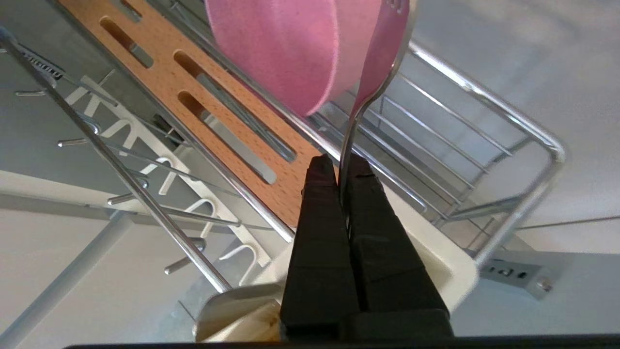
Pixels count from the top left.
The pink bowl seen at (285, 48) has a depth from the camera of 9.4in.
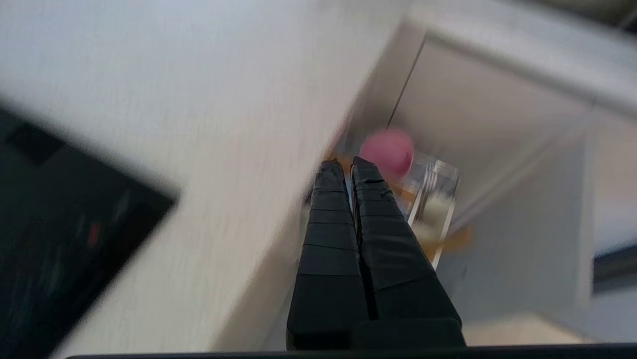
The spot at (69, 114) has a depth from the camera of 14.4in.
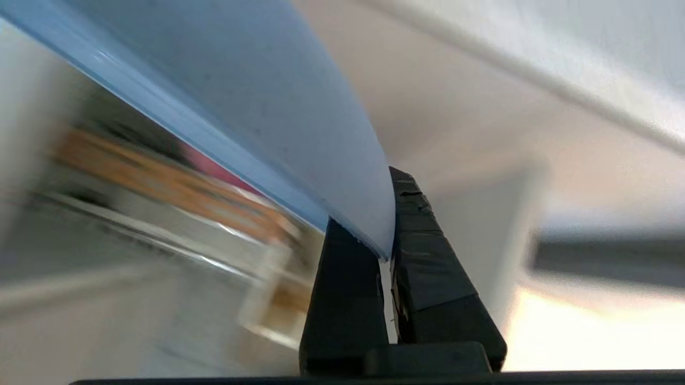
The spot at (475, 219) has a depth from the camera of 16.0in.
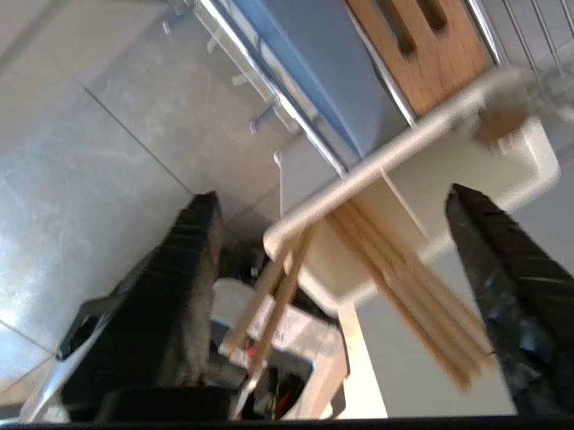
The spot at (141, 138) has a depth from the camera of 29.5in.
